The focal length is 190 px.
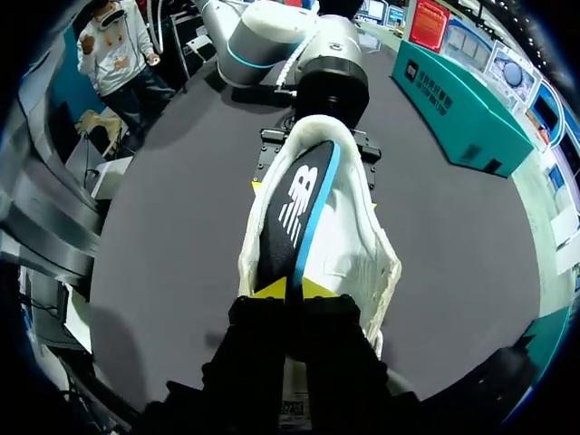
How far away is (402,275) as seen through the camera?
7.18 inches

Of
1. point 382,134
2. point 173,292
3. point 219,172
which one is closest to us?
point 173,292

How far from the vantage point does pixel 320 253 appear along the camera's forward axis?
0.530ft

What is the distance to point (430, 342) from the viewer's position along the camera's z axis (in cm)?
14.0

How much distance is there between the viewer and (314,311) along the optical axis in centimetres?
7.6

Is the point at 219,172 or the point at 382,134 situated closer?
the point at 219,172

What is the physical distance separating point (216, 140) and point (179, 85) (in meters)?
1.86

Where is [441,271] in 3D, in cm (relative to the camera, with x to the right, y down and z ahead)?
(18.8, 8.0, 18.1)

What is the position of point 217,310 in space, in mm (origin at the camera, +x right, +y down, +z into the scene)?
(-78, 105, 166)

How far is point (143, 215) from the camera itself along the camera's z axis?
216 mm

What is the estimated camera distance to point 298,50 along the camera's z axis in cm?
20.1

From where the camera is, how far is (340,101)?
0.15m

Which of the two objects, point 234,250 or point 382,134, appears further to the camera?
point 382,134

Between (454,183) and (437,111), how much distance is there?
6.29 inches

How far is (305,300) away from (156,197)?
26.1cm

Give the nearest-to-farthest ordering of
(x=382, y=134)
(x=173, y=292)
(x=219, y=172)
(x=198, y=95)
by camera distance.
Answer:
(x=173, y=292), (x=219, y=172), (x=382, y=134), (x=198, y=95)

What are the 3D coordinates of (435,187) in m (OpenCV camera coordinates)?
(0.222, -0.034, 0.241)

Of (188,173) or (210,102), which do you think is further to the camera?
(210,102)

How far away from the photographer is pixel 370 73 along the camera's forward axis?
0.43m

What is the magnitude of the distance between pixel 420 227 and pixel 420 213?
2.0cm

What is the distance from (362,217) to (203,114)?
13.95 inches

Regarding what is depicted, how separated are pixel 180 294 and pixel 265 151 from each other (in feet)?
0.60

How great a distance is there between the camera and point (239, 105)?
1.077 ft
